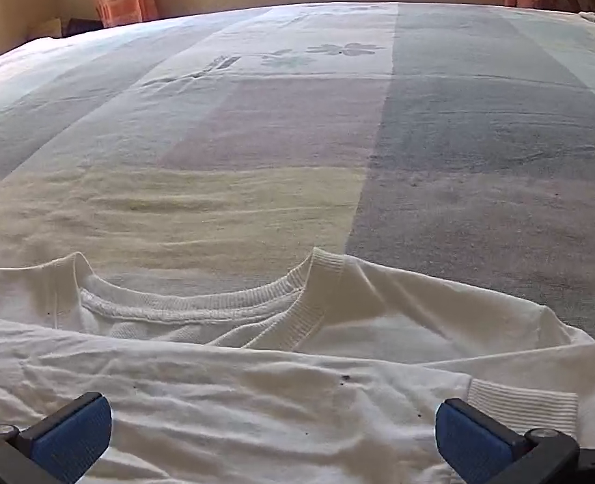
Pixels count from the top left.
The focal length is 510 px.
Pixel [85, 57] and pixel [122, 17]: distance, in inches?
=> 53.8 inches.
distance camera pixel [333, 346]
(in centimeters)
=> 22.3 centimeters.
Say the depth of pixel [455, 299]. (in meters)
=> 0.228 meters.
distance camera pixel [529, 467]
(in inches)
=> 2.9 inches.
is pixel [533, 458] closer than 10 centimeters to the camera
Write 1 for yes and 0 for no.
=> 1
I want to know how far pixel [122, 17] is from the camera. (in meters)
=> 2.114 meters.
